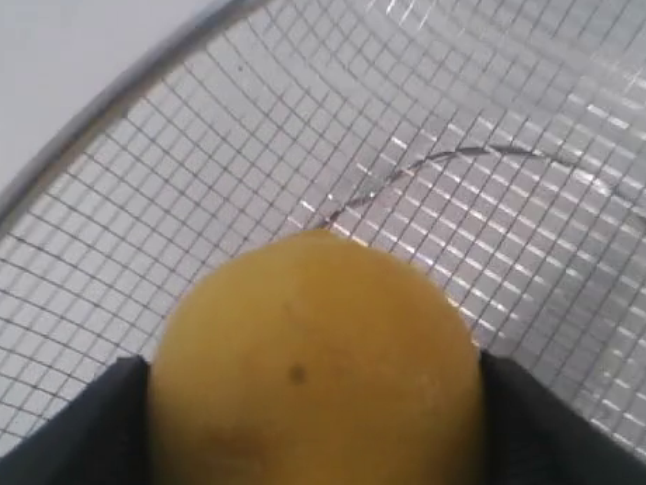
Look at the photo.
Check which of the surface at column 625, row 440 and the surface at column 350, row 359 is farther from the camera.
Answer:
the surface at column 625, row 440
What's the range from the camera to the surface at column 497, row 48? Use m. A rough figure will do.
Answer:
0.18 m
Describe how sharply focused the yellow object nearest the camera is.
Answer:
Blurry and out of focus
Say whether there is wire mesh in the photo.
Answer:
Yes, there is wire mesh in the photo.
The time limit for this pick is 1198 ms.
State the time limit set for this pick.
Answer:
The time limit for this pick is 1198 ms.
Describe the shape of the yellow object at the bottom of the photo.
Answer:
Rounded, roughly like a ball
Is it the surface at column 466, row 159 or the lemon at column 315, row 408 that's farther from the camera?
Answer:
the surface at column 466, row 159
